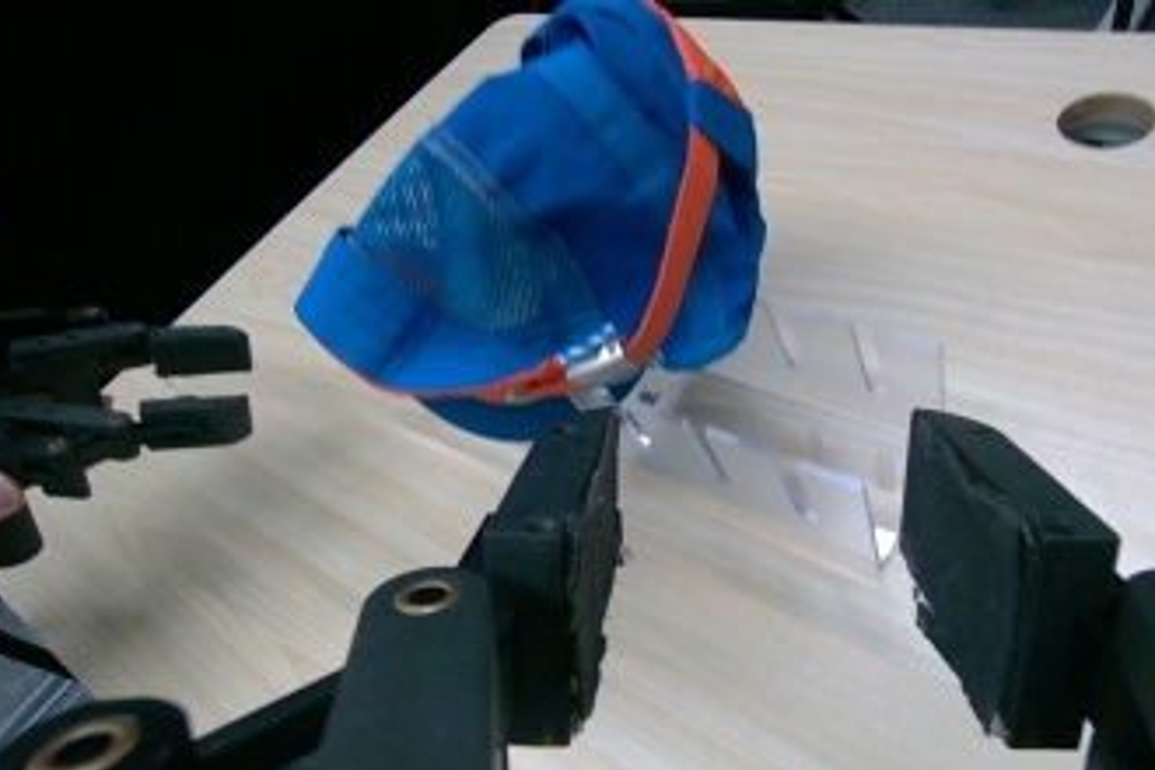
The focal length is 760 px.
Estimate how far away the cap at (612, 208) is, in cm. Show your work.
Actual size ≈ 14.8 cm
Edge pixels: (419, 396), (733, 91)
Apparent size = √((733 − 419)² + (396 − 91)²) = 438 px
Depth = focal length × actual size / apparent size = 760 × 14.8 / 438 = 25.7 cm
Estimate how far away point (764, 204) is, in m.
0.445
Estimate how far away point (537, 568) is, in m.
0.073
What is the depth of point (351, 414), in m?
0.449
